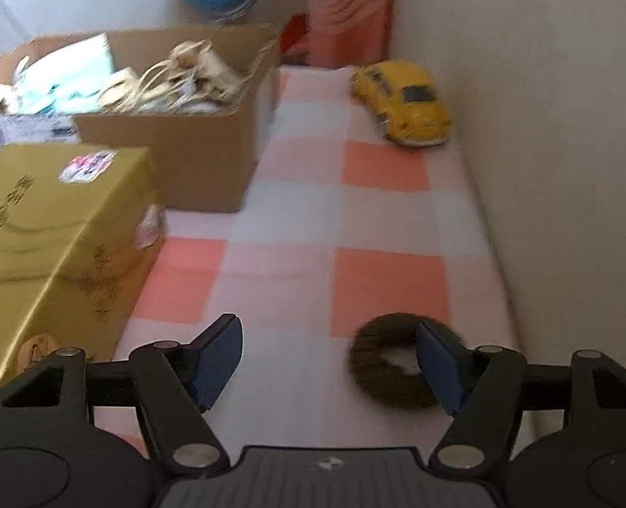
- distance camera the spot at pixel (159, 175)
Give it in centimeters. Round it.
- about 23cm
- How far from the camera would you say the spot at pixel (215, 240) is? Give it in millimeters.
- about 232mm
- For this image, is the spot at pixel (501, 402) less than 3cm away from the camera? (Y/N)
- N
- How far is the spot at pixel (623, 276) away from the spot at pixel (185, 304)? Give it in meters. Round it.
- about 0.18m
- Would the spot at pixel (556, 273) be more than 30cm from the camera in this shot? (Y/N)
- N
